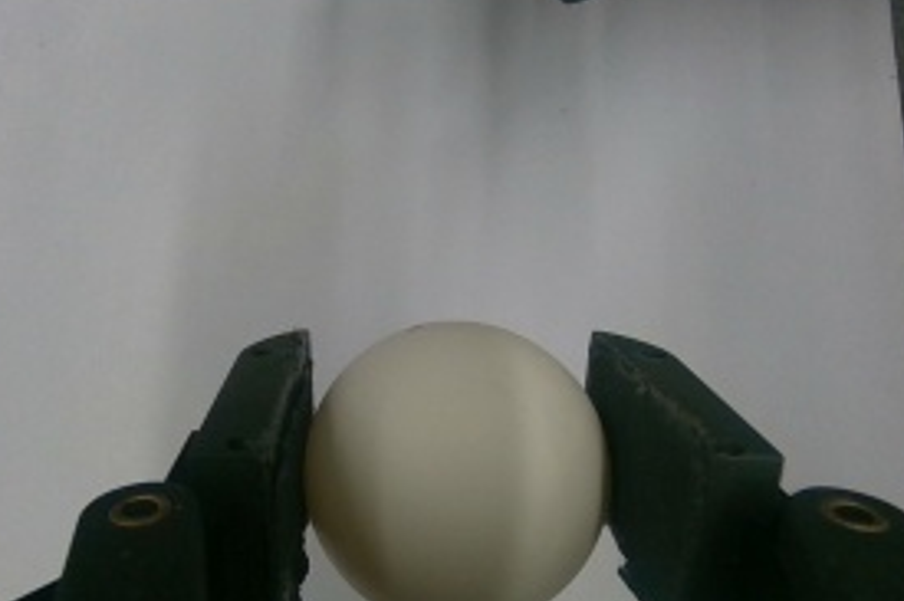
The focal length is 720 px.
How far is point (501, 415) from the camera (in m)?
0.077
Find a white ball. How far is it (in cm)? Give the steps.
Position in the image: (458, 445)
Endpoints: (307, 476), (606, 476)
Span in pixels = 606 - 307 = 299 px
True span ≈ 3.4 cm
Depth = focal length · true span / span in pixels = 720 · 3.4 / 299 = 8.2 cm
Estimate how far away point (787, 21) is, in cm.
27.8
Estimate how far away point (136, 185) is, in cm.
33.4
